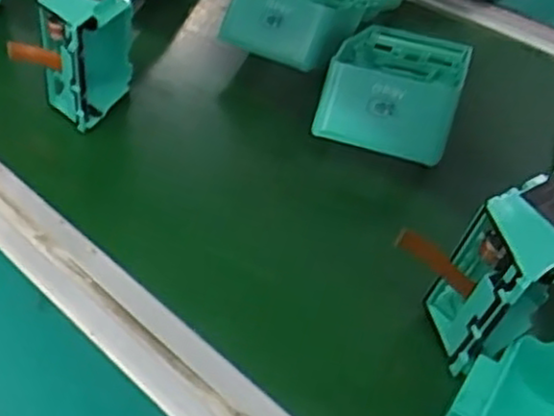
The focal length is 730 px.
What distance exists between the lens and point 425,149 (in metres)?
0.426

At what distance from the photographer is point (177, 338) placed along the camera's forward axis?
333mm

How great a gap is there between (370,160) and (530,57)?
230 millimetres

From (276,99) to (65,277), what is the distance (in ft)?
0.655

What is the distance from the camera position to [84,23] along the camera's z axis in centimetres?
42.5

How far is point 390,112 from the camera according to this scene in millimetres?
432

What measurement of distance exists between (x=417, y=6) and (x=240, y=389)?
449 mm

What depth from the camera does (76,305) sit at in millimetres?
344

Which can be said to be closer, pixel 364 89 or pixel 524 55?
pixel 364 89

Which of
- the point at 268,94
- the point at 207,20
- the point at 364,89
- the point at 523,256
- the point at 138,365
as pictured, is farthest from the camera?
the point at 207,20

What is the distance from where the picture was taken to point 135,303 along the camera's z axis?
13.68 inches

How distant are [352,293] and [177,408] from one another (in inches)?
7.28

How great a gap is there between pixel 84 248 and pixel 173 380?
93mm

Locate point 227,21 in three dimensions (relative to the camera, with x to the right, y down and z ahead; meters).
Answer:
(-0.037, -0.137, 0.539)

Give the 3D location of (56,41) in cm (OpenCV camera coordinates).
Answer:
(-13.3, -10.0, 43.7)

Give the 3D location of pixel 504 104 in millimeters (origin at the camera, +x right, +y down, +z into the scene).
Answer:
(170, -77, 553)

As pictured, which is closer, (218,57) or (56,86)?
(56,86)

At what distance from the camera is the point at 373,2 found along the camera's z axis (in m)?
0.580

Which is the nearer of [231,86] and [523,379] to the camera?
[523,379]

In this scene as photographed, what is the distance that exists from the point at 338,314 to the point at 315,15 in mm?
206

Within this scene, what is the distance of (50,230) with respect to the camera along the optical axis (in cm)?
37.9

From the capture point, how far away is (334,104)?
1.443 feet

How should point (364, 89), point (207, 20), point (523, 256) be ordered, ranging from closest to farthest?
point (523, 256), point (364, 89), point (207, 20)
